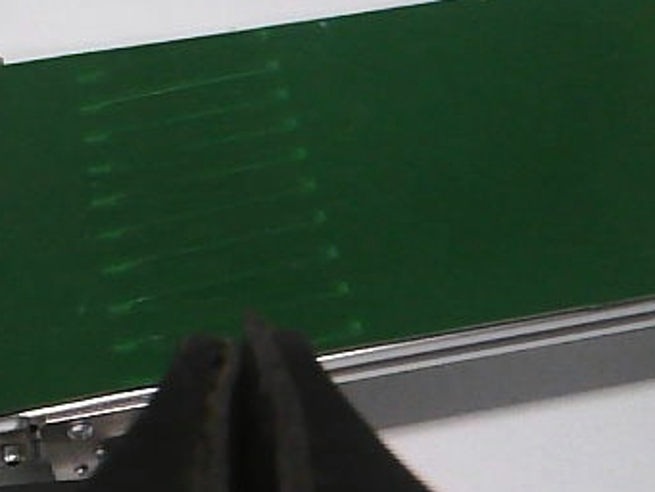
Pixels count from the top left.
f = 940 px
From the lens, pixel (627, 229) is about 34 centimeters away.
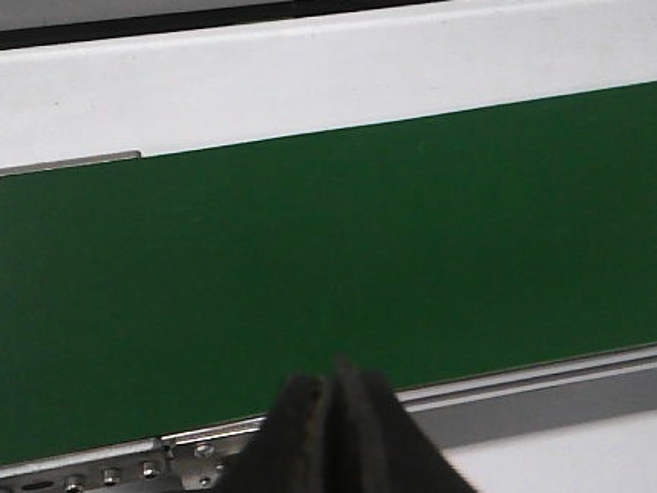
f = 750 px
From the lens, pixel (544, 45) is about 53 centimeters away.
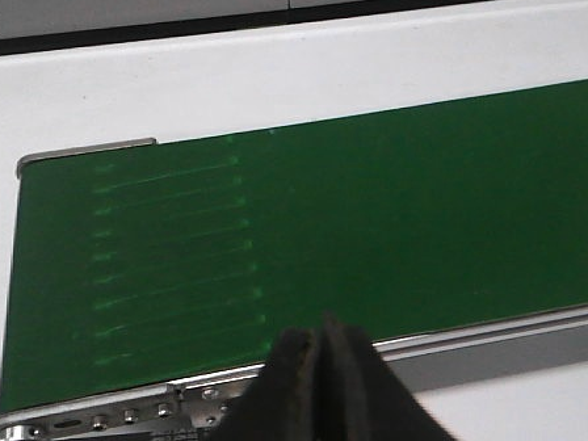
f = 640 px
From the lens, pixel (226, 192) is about 36 centimeters away.
